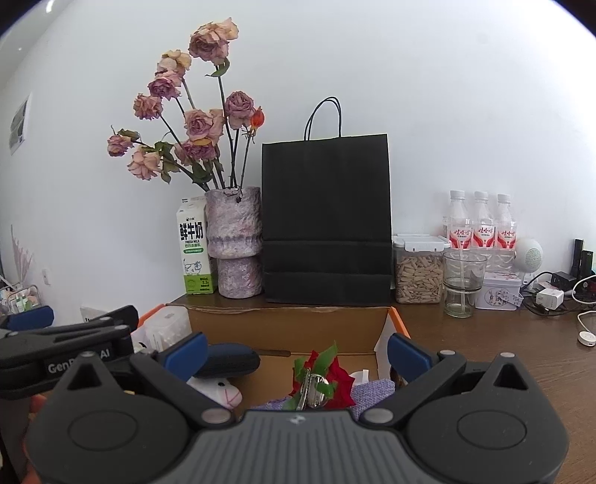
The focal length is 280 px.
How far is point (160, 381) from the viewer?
0.067 metres

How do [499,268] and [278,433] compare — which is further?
[499,268]

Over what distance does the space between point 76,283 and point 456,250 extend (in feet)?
4.595

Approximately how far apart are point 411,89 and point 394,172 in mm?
213

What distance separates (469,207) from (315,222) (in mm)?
345

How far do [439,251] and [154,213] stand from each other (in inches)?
30.13

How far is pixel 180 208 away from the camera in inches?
24.36

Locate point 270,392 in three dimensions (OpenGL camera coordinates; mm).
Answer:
(-33, -143, -298)

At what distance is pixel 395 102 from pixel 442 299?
0.449m

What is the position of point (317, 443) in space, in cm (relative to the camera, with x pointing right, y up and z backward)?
(0.4, -3.4, -4.7)

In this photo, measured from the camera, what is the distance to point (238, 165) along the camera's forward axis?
59.0 centimetres

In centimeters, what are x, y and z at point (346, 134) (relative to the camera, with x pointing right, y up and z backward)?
(10.7, 30.3, -56.7)

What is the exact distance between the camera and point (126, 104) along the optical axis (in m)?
0.676

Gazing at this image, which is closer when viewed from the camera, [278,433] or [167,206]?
[278,433]

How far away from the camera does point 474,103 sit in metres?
0.469

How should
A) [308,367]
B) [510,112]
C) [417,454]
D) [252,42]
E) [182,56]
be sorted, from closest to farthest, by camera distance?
1. [417,454]
2. [308,367]
3. [182,56]
4. [510,112]
5. [252,42]

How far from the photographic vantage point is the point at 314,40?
20.24 inches

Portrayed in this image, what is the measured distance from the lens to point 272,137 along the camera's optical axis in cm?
60.8

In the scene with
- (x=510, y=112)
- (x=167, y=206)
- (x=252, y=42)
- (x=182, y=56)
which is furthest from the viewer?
(x=167, y=206)

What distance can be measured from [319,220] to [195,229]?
0.969ft

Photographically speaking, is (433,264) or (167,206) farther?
(167,206)

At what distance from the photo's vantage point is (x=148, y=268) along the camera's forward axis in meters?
0.805

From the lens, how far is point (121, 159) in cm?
73.2
